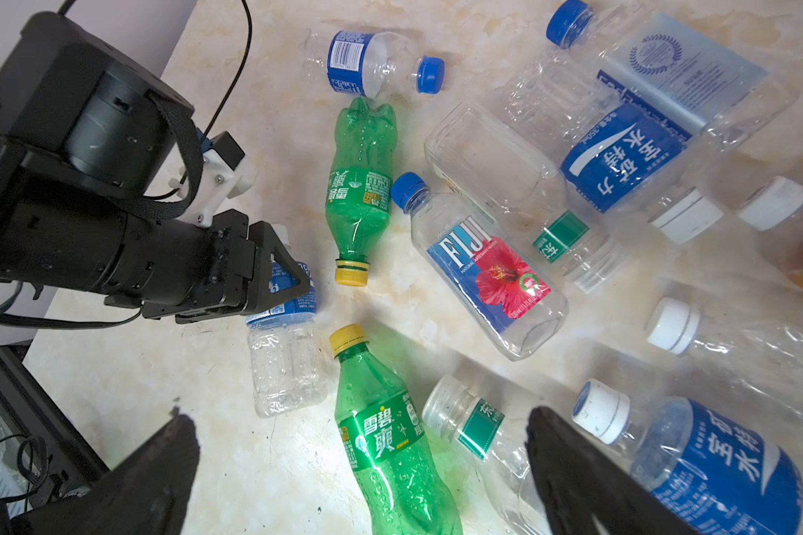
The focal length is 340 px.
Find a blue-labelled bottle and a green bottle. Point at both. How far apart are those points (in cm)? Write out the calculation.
Blue-labelled bottle: at (519, 309), depth ≈ 24.1 cm
Green bottle: at (411, 503), depth ≈ 22.9 cm
Difference across the image ≈ 14.4 cm
Depth difference = 24.1 - 22.9 = 1.2 cm
Total distance = sqrt(difference across the image^2 + depth difference^2) = sqrt(14.4^2 + 1.2^2) = 14.4 cm
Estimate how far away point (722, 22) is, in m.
0.277
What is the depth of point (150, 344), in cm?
41.6
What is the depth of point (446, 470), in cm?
27.3
